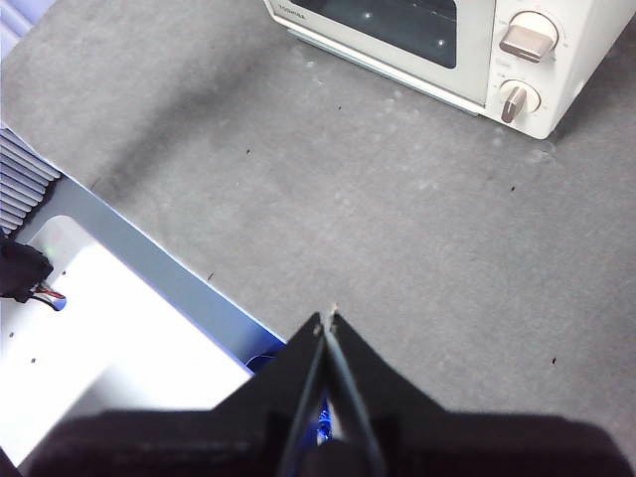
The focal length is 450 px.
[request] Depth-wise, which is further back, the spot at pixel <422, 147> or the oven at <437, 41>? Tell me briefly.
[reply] It would be the spot at pixel <422, 147>.
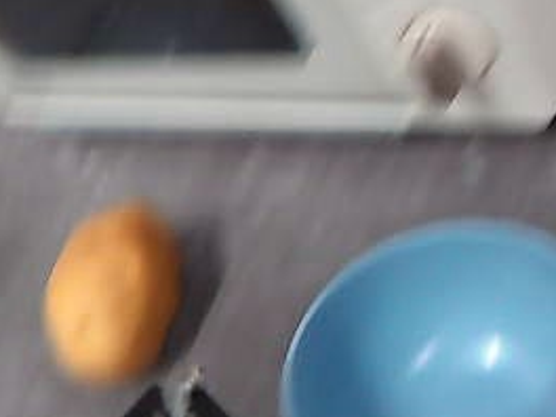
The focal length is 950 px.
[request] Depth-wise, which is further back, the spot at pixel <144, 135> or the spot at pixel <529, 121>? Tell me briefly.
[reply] It would be the spot at pixel <144, 135>.
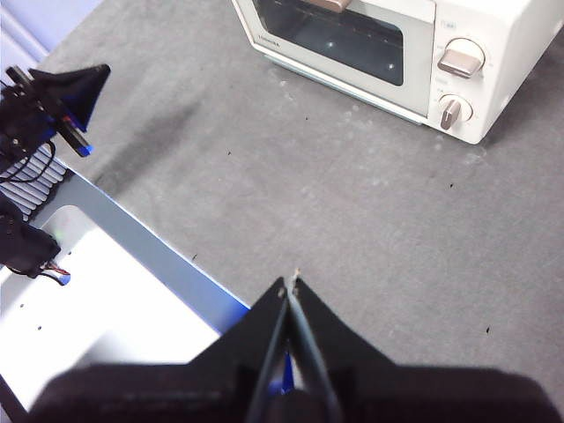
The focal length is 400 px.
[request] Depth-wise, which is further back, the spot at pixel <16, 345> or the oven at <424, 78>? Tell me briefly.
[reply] It would be the spot at pixel <16, 345>.
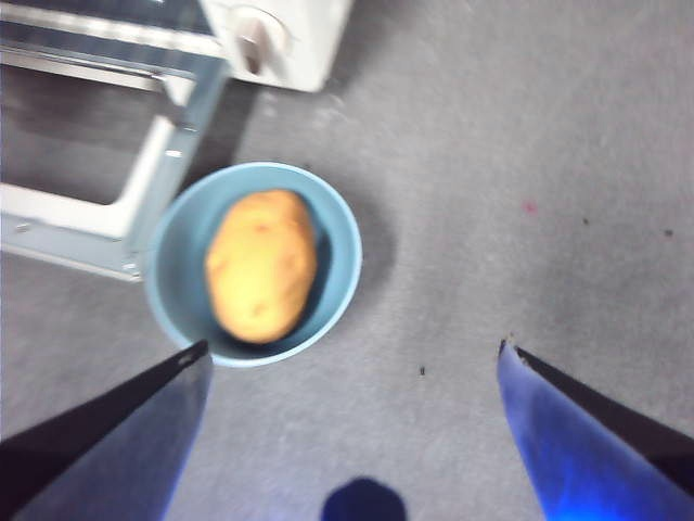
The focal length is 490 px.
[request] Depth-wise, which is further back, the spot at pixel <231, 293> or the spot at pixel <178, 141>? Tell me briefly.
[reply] It would be the spot at pixel <178, 141>.
